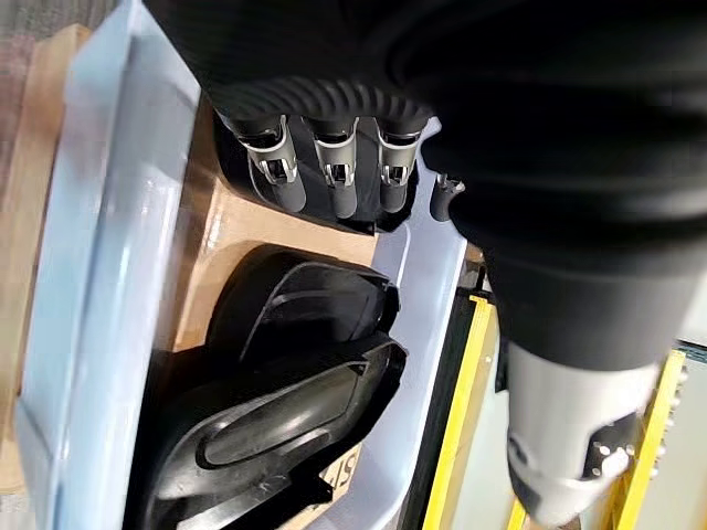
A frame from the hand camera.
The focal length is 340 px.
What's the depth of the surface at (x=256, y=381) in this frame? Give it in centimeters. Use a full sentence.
The surface at (x=256, y=381) appears at a camera distance of 24.6 centimeters.
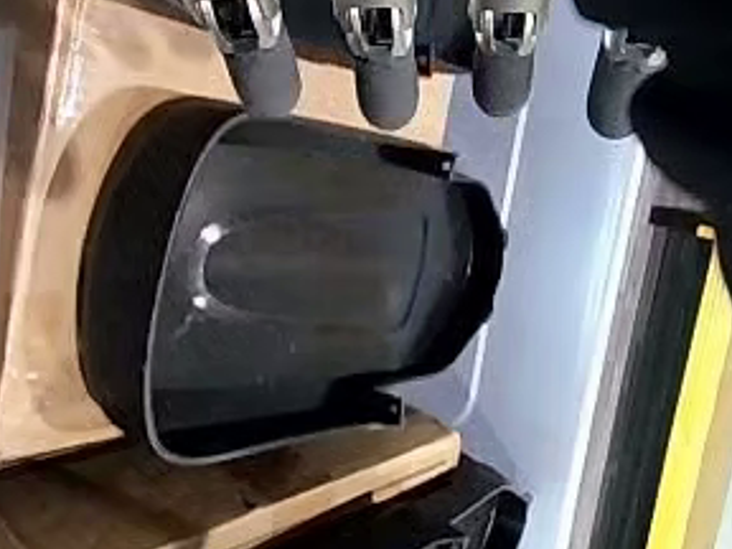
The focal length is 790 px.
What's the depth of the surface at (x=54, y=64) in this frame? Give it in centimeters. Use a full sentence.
The surface at (x=54, y=64) appears at a camera distance of 26.8 centimeters.
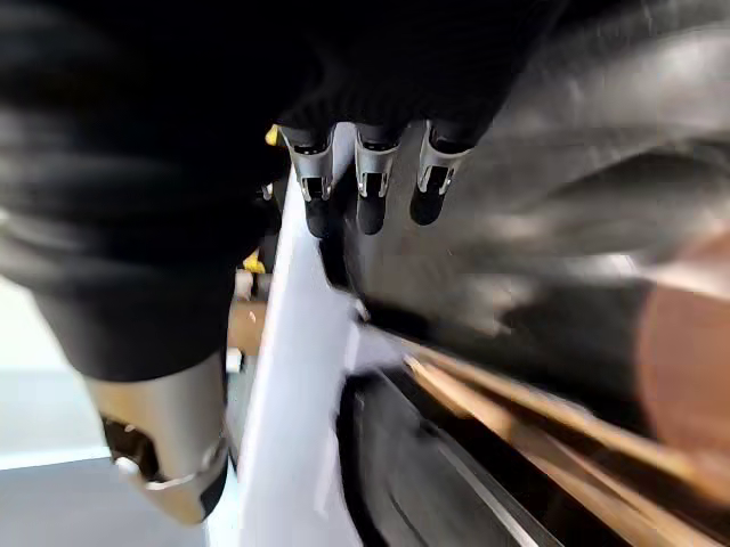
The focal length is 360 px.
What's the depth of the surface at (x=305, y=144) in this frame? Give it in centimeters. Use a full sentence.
The surface at (x=305, y=144) appears at a camera distance of 12.4 centimeters.
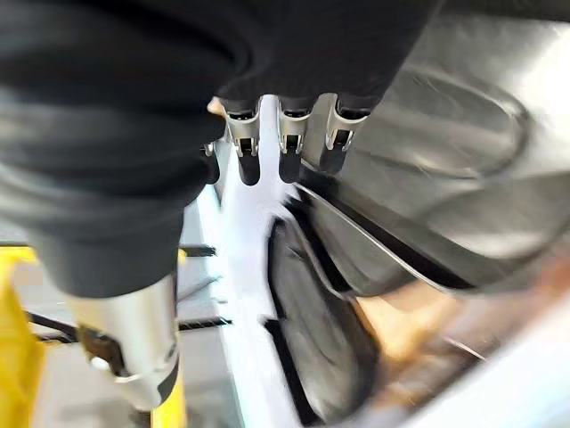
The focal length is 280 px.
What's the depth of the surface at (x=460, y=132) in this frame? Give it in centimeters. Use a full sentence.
The surface at (x=460, y=132) appears at a camera distance of 17.1 centimeters.
